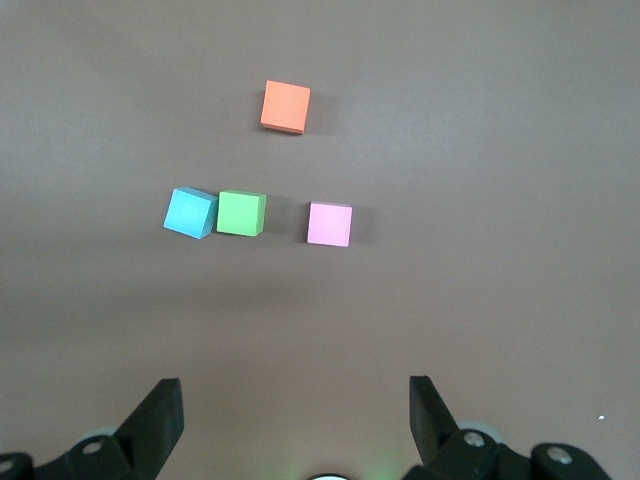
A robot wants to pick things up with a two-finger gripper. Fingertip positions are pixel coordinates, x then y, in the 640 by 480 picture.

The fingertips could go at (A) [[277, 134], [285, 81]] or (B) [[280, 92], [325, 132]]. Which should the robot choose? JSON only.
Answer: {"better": "A", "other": "finger_hits_object"}

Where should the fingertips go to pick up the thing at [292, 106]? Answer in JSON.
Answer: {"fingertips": [[260, 104], [314, 114]]}

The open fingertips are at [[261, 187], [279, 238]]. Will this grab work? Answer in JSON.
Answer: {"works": false, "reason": "slips"}

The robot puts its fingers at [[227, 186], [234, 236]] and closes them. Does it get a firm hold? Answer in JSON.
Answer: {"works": true}

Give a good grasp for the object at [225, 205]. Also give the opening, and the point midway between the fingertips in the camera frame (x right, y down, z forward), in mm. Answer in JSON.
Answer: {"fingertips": [[237, 183], [247, 239]], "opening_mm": 89, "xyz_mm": [-124, -46, 604]}

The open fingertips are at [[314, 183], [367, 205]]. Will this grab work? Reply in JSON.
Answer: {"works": false, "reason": "slips"}

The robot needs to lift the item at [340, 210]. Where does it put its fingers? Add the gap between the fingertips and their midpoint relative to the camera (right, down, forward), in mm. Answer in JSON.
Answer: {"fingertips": [[303, 220], [355, 225]], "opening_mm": 82, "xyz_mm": [11, -29, 609]}

